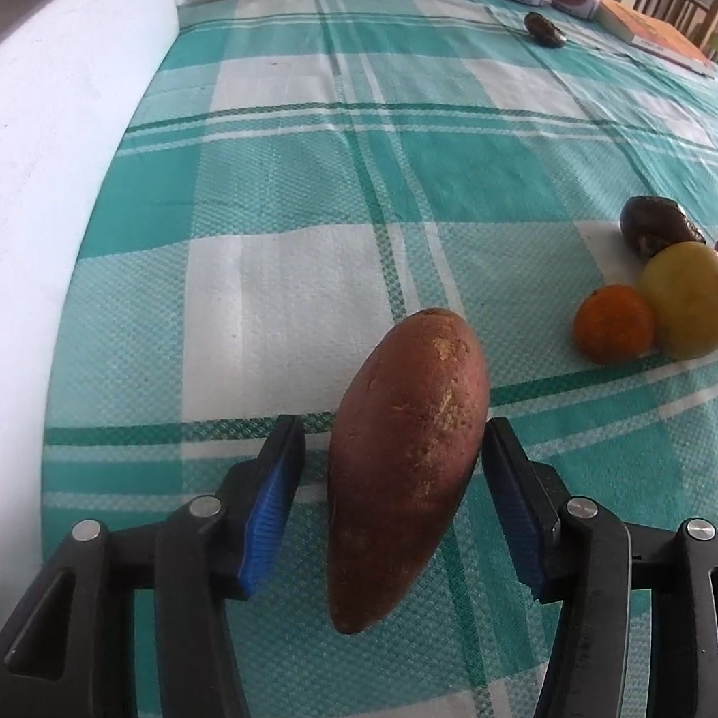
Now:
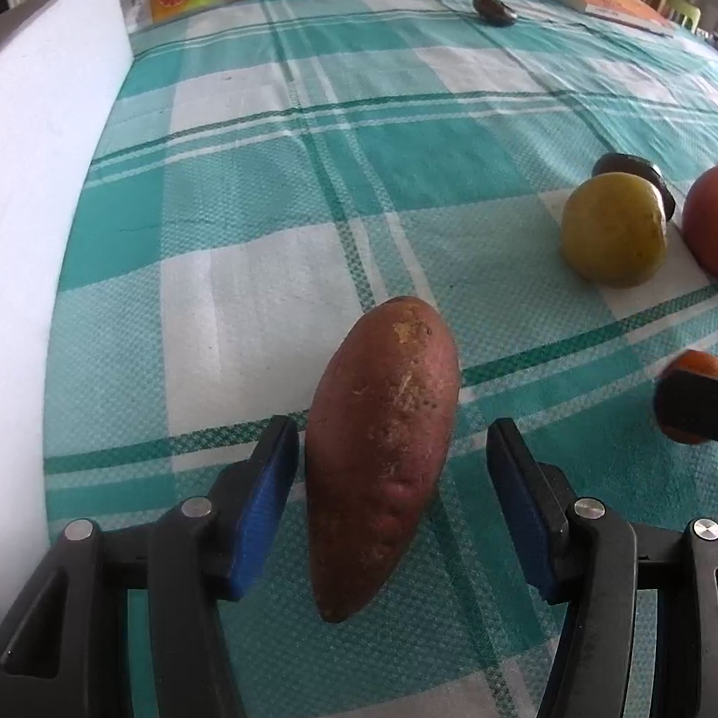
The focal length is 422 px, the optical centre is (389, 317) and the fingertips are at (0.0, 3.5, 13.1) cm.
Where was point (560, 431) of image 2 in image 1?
[573, 460]
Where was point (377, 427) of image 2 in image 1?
[415, 445]
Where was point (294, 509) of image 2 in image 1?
[303, 512]
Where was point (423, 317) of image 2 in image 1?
[460, 334]
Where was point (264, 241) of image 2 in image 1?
[298, 233]
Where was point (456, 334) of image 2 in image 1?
[484, 353]
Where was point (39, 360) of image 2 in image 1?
[52, 326]
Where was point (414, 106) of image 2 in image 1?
[459, 116]
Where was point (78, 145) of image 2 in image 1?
[114, 111]
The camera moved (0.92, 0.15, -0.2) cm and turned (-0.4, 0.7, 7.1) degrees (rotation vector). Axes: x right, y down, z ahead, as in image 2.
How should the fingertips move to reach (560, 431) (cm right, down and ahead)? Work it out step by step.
Match in image 1: (573, 460)
Lens distortion: too large to triangulate
Depth ≈ 13.5 cm
Right of the camera ≈ 6.0 cm
Down from the camera ≈ 4.0 cm
Offset = (right, down, depth) - fingertips = (6.0, 4.0, 13.5) - (0.0, 3.5, 13.1) = (6.0, 0.5, 0.4) cm
Between the fingers? no
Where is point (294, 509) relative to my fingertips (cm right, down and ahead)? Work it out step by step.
Match in image 1: (303, 512)
Lens distortion: too large to triangulate
Depth ≈ 11.7 cm
Right of the camera ≈ -2.9 cm
Down from the camera ≈ 5.9 cm
Offset = (right, down, depth) - fingertips = (-2.9, 5.9, 11.7) - (0.0, 3.5, 13.1) = (-2.9, 2.4, -1.4) cm
Between the fingers? no
